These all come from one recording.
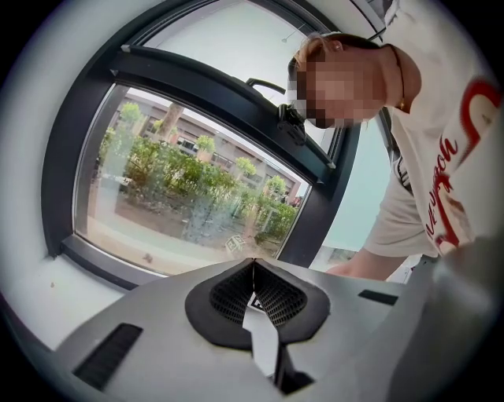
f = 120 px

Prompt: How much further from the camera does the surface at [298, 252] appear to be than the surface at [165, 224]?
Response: The surface at [298, 252] is 0.099 m farther back.

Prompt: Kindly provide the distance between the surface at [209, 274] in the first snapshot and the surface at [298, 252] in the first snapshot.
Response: My estimate is 0.470 m.

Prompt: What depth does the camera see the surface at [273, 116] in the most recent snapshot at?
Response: Around 0.298 m.

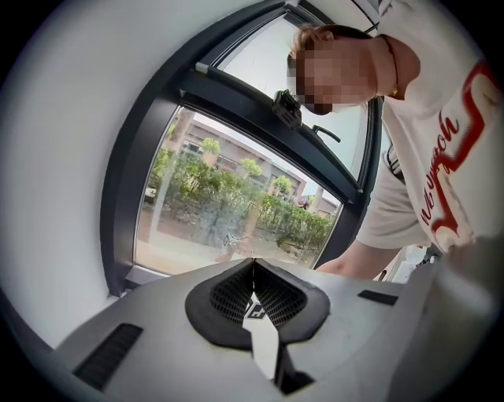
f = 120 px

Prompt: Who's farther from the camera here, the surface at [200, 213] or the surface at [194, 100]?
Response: Farther: the surface at [200, 213]

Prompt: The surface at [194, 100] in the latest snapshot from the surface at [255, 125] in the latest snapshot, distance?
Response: That's roughly 0.187 m.

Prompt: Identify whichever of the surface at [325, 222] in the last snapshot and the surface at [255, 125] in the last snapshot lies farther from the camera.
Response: The surface at [325, 222] in the last snapshot is the farther one.

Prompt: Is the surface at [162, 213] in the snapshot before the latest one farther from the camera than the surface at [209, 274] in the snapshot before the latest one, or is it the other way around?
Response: The surface at [162, 213] in the snapshot before the latest one, I'd say.

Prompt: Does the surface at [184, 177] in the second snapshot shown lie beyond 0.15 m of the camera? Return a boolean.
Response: True

